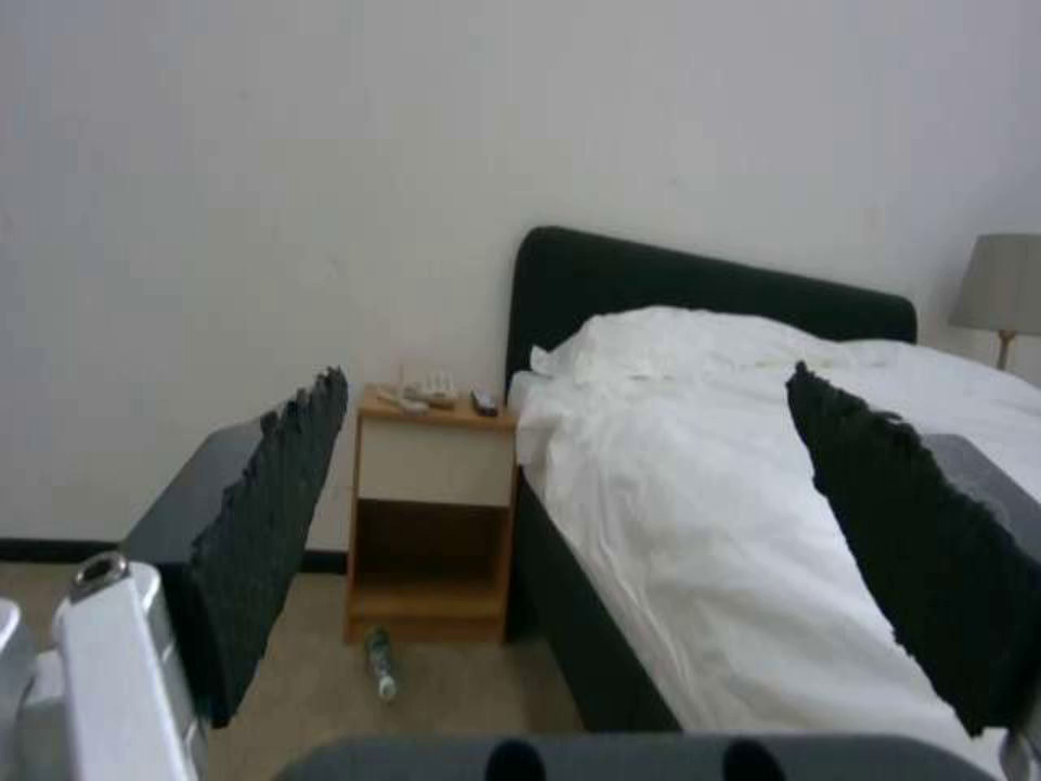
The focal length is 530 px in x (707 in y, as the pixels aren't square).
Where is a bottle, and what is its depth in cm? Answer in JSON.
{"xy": [377, 641], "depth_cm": 122.3}
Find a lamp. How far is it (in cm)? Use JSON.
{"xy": [999, 299], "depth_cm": 175.7}
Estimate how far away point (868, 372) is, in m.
1.314
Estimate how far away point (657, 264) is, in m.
1.638
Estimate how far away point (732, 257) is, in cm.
174.7
